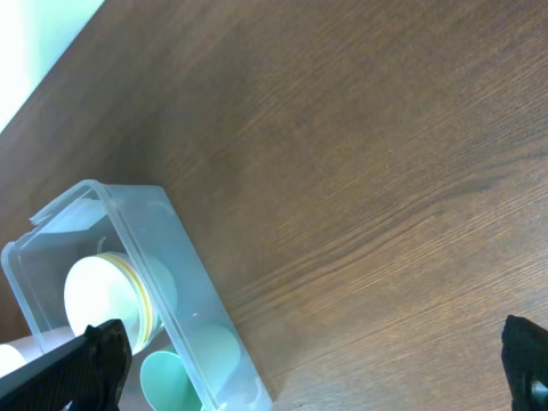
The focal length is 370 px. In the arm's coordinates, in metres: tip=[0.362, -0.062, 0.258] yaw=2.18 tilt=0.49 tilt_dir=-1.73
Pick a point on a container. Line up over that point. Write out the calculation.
Container: pixel (144, 226)
Where the gripper would land: (411, 217)
Gap right in the picture: about -0.261 m
Gap up in the picture: about -0.017 m
Picture right, in the arm's axes = (cos(yaw), sin(yaw)) = (cos(2.18), sin(2.18)) = (-0.572, 0.820)
Picture up, in the arm's axes = (-sin(yaw), cos(yaw)) = (-0.820, -0.572)
Move = gap right * picture right + gap up * picture up = -0.261 * (-0.572, 0.820) + (-0.017) * (-0.820, -0.572) = (0.163, -0.204) m
New position = tip + move = (0.362, -0.062) + (0.163, -0.204) = (0.525, -0.266) m
Distance to move = sqrt(0.163^2 + (-0.204)^2) = 0.261 m
Lined up to begin with (within 0.02 m)? 0.261 >= 0.02, so no
